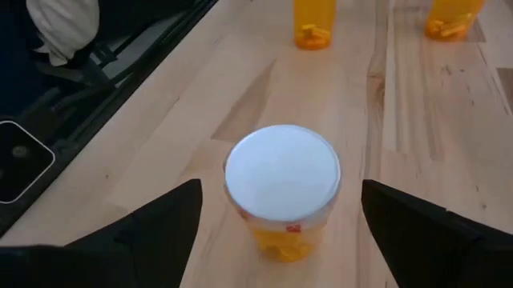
**right of the claw: the carried bottle at (314, 11)?**
Yes

**Measure the gap from the fingertips to the white cap at (284, 172). (in cm)**
1.1

**In camera terms, does the TCP go up or down to point at the carried bottle at (314, 11)?**
up

**Ignoring left-right and up-down, how far ahead of the fingers along the approach axis is the carried bottle at (314, 11) (cm)?**
17.3

